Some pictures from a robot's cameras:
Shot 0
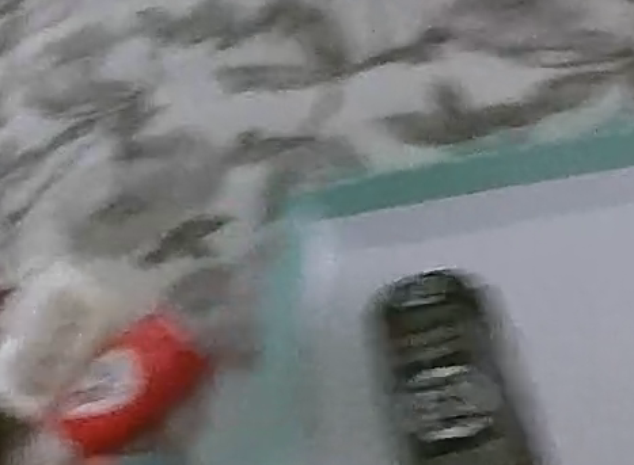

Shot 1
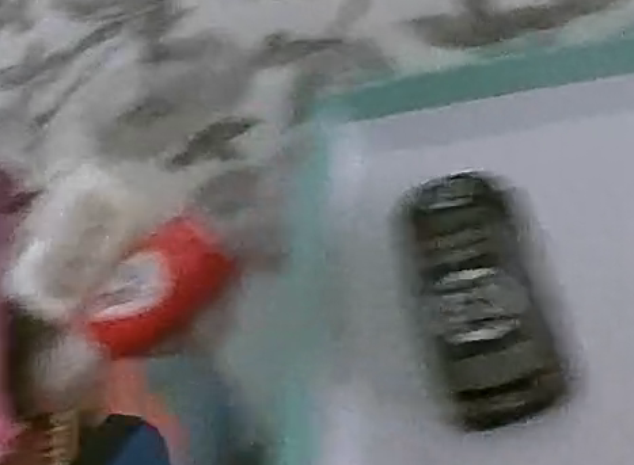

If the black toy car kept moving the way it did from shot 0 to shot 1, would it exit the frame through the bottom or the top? The top.
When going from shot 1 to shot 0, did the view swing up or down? Up.
